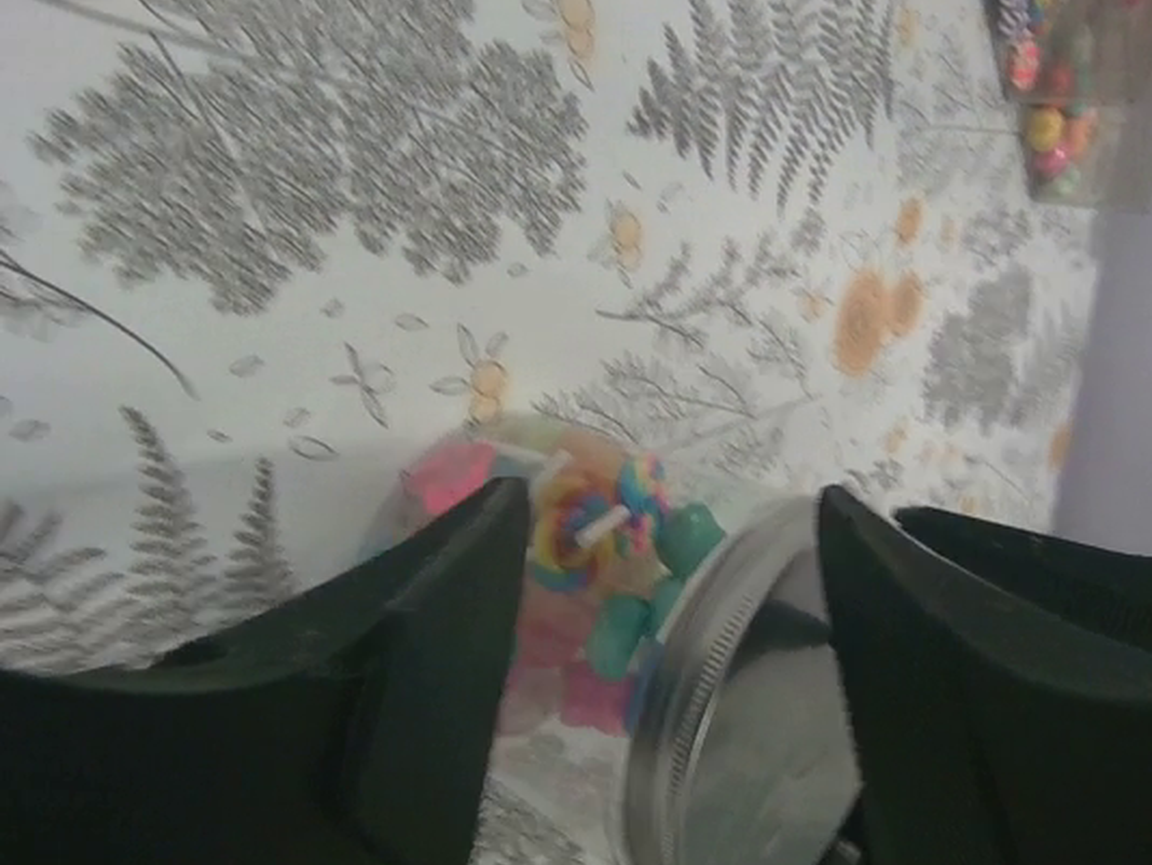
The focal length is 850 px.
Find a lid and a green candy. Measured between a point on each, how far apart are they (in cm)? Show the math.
Lid: pixel (741, 775), depth ≈ 15.1 cm
Green candy: pixel (693, 533), depth ≈ 16.2 cm
Offset across the image ≈ 4.2 cm
Depth offset = 16.2 - 15.1 = 1.1 cm
Distance = √(offset across the image² + depth offset²) = √(4.2² + 1.1²) = 4.3 cm
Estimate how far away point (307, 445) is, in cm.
18.1
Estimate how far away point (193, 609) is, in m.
0.169
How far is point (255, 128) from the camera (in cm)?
16.0
